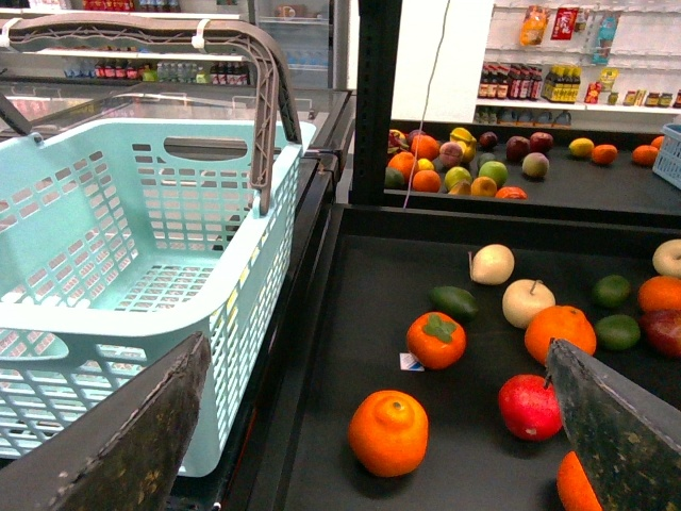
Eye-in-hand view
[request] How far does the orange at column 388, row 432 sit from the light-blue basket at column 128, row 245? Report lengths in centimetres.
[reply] 39.8
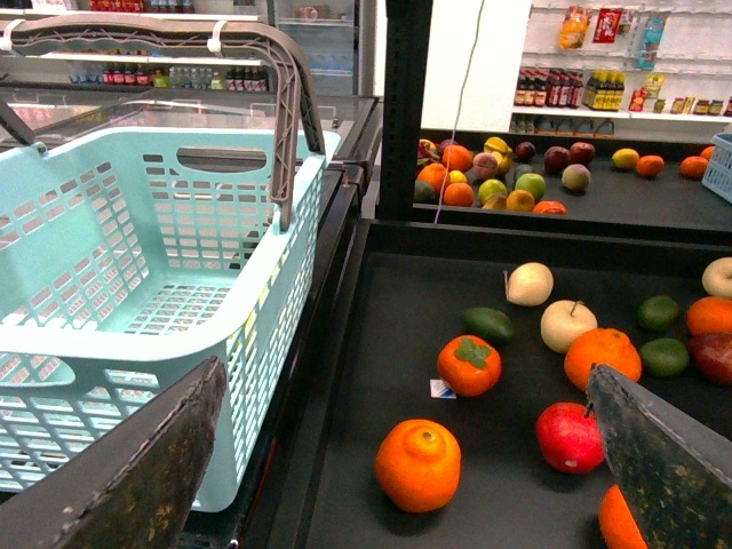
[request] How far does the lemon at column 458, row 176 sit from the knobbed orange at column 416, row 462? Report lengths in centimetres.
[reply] 97.4
